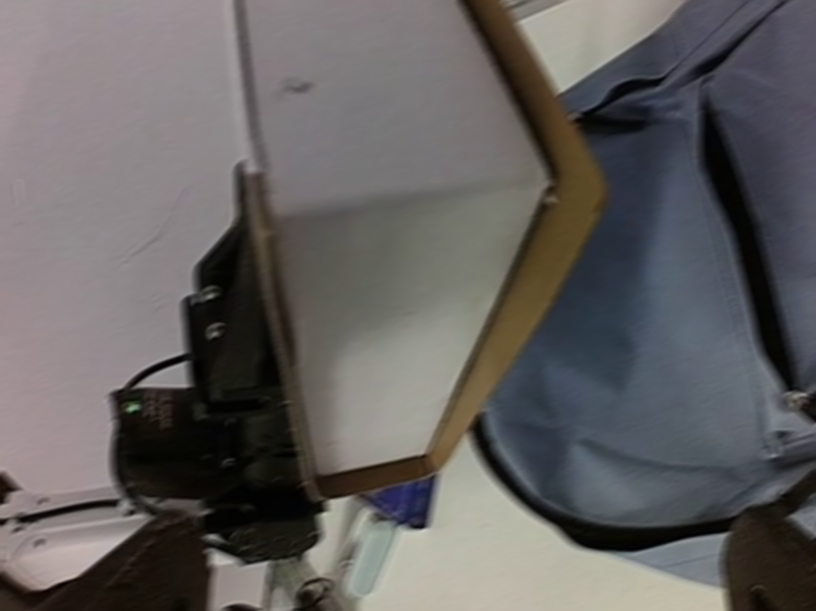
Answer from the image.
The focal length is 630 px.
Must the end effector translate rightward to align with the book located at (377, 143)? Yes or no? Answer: no
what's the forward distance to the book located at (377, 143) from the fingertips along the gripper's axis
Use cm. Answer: 2.1 cm
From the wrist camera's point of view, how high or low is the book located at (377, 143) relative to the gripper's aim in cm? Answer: up: 6.1 cm
